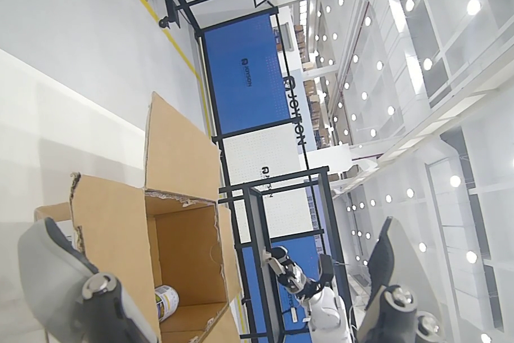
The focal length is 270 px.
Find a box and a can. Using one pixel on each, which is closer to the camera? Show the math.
Box: at (166, 232), depth ~ 62.6 cm
Can: at (166, 296), depth ~ 51.1 cm
Comparison: 51.1 < 62.6
Answer: can
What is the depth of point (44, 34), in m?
1.153
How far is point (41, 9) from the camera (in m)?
1.143
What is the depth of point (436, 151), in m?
4.621
